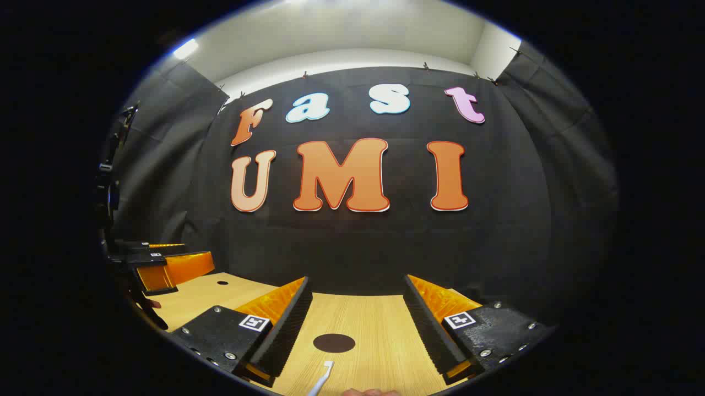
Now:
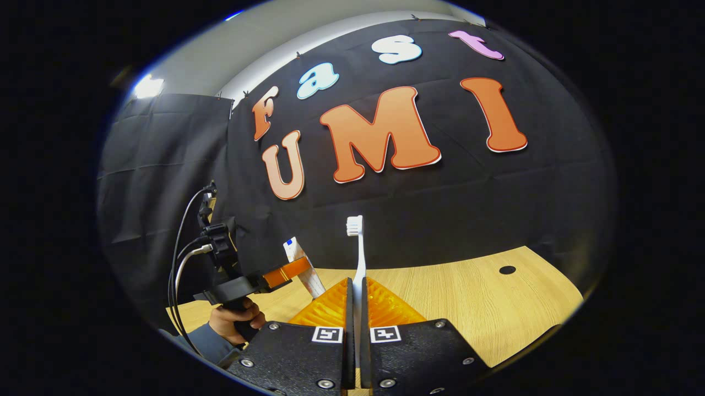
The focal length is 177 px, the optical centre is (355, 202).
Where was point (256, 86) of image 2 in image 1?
[254, 91]
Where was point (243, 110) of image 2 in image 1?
[231, 111]
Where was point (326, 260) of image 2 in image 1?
[266, 275]
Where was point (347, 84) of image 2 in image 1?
[333, 121]
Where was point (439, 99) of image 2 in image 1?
[403, 156]
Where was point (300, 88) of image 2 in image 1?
[291, 111]
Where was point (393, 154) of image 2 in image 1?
[350, 196]
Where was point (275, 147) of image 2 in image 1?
[248, 159]
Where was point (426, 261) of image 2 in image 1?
[357, 291]
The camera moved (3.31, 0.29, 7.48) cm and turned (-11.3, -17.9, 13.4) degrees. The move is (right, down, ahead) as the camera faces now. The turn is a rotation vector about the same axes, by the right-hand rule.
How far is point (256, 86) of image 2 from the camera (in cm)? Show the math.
Same point in image 1: (254, 91)
Lens distortion: too large to triangulate
Depth ≈ 80.2 cm
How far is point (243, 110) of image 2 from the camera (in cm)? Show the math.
Same point in image 1: (231, 111)
Lens distortion: too large to triangulate
Depth ≈ 84.6 cm
